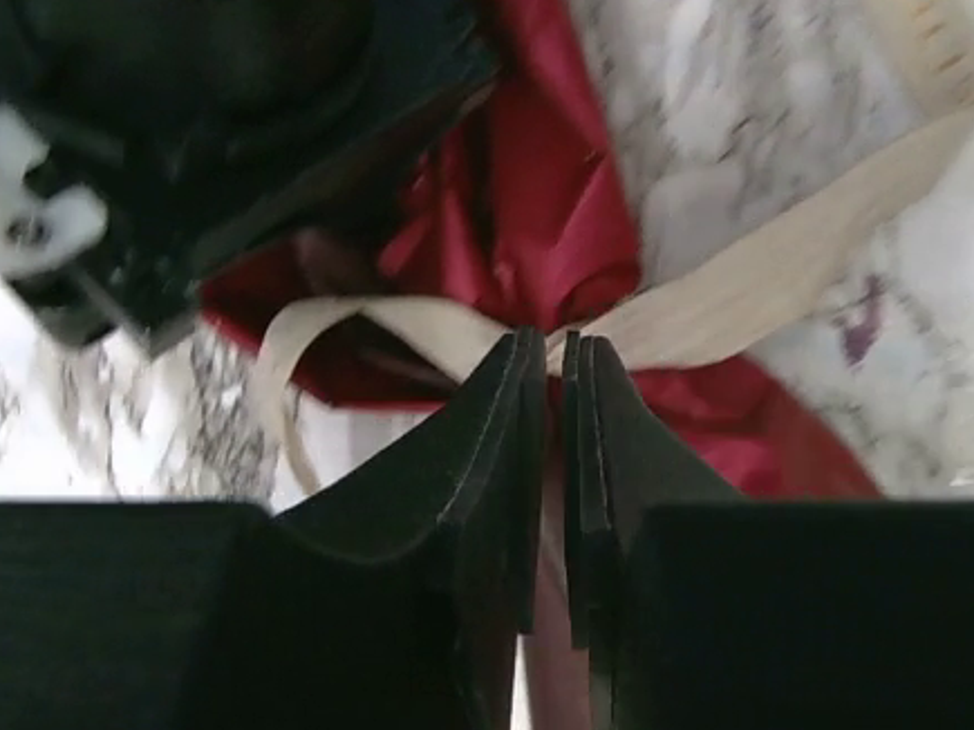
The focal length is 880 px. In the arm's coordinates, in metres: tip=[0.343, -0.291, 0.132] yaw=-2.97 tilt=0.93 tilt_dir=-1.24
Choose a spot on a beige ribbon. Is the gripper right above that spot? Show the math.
Beige ribbon: at (701, 319)
Going straight down, the gripper lands at: (652, 325)
Offset right in the image ≈ 0.017 m
Offset up in the image ≈ 0.003 m
Image right, in the arm's axes = (cos(yaw), sin(yaw)) = (cos(-2.97), sin(-2.97)) = (-0.985, -0.171)
Image up, in the arm's axes = (-sin(yaw), cos(yaw)) = (0.171, -0.985)
Move = offset right × image right + offset up × image up = 0.017 × (-0.985, -0.171) + 0.003 × (0.171, -0.985) = (-0.016, -0.006) m
Target = tip + move = (0.343, -0.291) + (-0.016, -0.006) = (0.327, -0.297) m
Distance to move = √((-0.016)² + (-0.006)²) = 0.017 m
Lined up (within 0.02 m)? 0.017 < 0.02, so yes
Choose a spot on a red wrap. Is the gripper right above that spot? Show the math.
Red wrap: at (516, 229)
Going straight down, the gripper lands at: (652, 325)
Offset right in the image ≈ -0.026 m
Offset up in the image ≈ 0.026 m
Image right, in the arm's axes = (cos(yaw), sin(yaw)) = (cos(-2.97), sin(-2.97)) = (-0.985, -0.171)
Image up, in the arm's axes = (-sin(yaw), cos(yaw)) = (0.171, -0.985)
Move = offset right × image right + offset up × image up = -0.026 × (-0.985, -0.171) + 0.026 × (0.171, -0.985) = (0.030, -0.021) m
Target = tip + move = (0.343, -0.291) + (0.030, -0.021) = (0.373, -0.312) m
Distance to move = √(0.030² + (-0.021)²) = 0.037 m
Lined up (within 0.02 m)? 0.037 ≥ 0.02, so no
